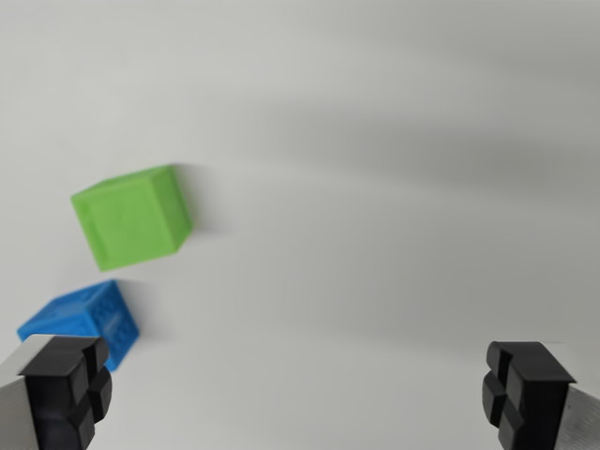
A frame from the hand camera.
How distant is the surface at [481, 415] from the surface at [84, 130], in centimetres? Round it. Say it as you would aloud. Forty centimetres
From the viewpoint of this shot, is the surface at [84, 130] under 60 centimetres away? Yes
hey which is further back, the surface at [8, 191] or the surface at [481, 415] The surface at [481, 415]
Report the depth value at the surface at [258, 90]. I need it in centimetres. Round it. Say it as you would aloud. Thirty-four centimetres
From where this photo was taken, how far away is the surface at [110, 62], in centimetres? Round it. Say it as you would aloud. Thirty-four centimetres
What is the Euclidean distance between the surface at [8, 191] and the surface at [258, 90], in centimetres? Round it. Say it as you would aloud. Twenty centimetres
